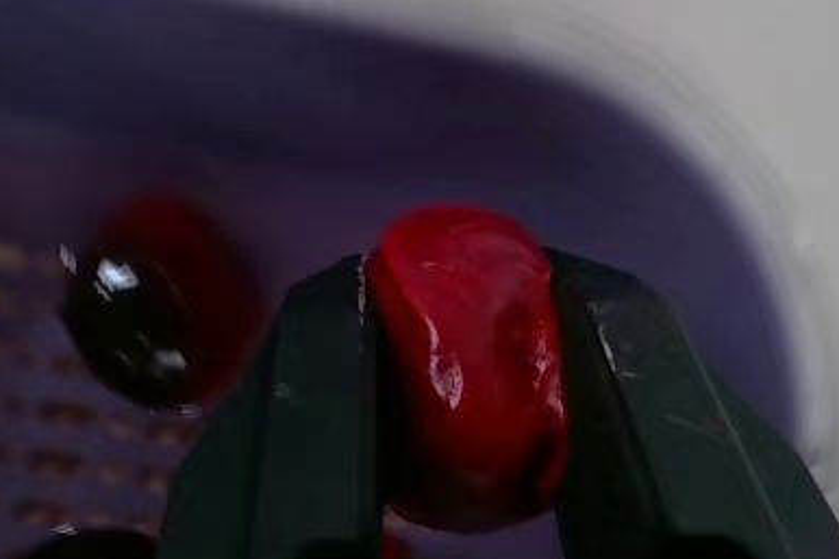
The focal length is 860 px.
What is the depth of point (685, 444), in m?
0.061
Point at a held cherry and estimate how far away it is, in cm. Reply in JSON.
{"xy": [468, 364], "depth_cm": 7.1}
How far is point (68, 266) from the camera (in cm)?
14.7
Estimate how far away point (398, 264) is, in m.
0.077
